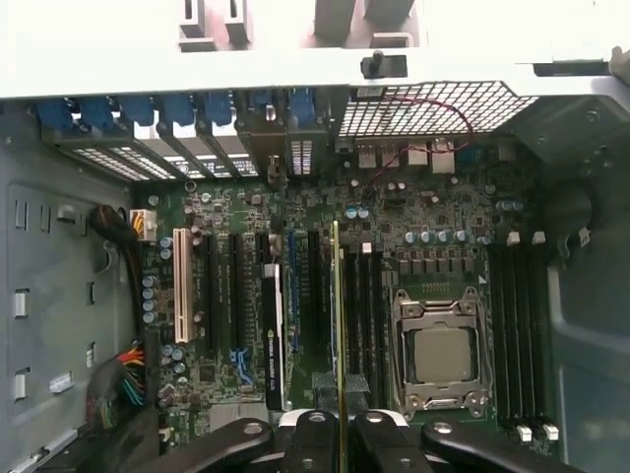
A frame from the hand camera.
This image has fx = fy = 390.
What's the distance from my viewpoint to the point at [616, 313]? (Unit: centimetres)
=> 24.9
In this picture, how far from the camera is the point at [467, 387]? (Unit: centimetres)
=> 30.1
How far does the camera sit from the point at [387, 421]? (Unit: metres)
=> 0.115
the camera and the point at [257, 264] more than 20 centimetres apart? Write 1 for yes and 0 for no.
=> 1
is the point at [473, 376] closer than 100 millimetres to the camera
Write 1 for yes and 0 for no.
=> 0
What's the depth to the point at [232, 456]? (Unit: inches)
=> 3.8
